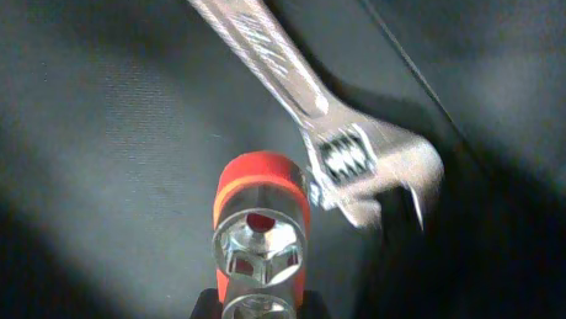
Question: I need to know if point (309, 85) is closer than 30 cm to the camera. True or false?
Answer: true

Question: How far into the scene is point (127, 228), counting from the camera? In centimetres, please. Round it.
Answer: 14 cm

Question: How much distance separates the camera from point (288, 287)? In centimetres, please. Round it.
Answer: 8 cm

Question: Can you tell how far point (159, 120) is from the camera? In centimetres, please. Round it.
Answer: 13 cm

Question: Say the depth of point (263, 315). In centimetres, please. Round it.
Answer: 7 cm

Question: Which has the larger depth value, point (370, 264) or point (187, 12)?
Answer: point (370, 264)

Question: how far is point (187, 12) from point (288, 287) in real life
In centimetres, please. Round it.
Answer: 9 cm

